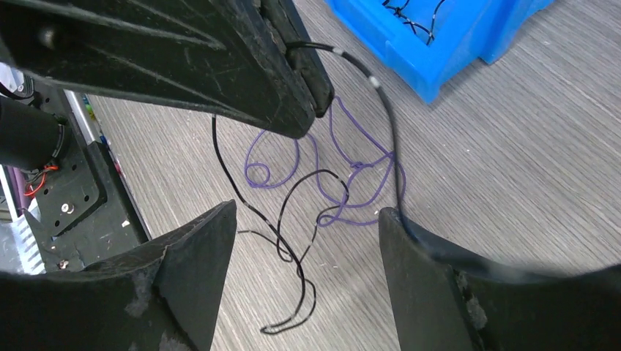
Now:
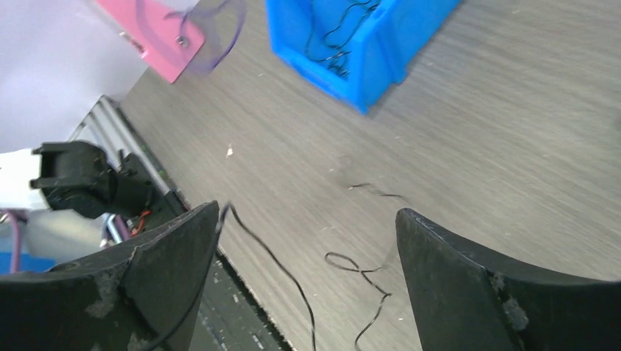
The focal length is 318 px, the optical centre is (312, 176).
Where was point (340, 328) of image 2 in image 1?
out of view
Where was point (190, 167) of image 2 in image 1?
[131, 111]
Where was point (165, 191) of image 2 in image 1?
[87, 139]
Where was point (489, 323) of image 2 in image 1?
on the gripper
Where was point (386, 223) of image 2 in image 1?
hidden
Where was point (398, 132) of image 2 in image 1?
[471, 142]
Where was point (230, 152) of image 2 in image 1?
hidden
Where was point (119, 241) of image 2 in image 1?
[7, 197]
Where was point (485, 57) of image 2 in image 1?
out of view
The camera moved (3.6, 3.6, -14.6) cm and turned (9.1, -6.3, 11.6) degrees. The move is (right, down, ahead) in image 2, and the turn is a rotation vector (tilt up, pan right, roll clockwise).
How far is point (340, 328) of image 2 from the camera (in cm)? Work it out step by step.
In image 1: out of view, so can't triangulate
Depth: about 32.6 cm
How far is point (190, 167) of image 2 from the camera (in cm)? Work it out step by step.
In image 1: (131, 111)
Lens distortion: small
Corrected for the turn = (131, 111) rotated by (-9.1, 6.3, -11.6) degrees = (172, 196)
Parallax in y = 196 - 167 = 29 px
Pixels from centre = 196 - 176 = 20 px
Depth = (focal length * move down - pixels from centre * move ahead) / parallax = (318 * 3.6 - 20 * (-14.6)) / 29 = (1144.8 - (-292)) / 29 = 1436.8 / 29 = 49.5 cm
